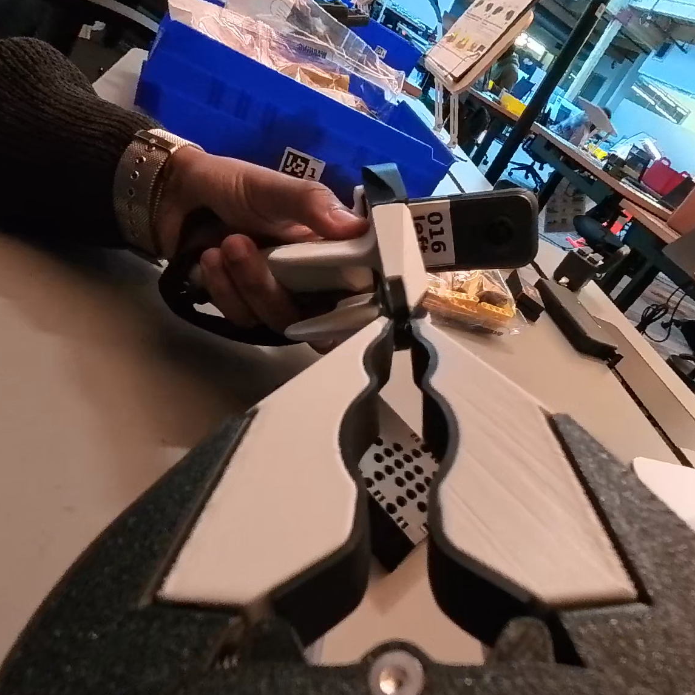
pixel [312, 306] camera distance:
24.8 cm
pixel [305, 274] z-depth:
22.5 cm
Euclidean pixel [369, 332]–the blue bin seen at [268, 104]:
39.8 cm
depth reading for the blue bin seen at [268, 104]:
45.7 cm
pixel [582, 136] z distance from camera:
327.7 cm
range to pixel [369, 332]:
12.6 cm
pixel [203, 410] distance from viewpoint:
25.6 cm
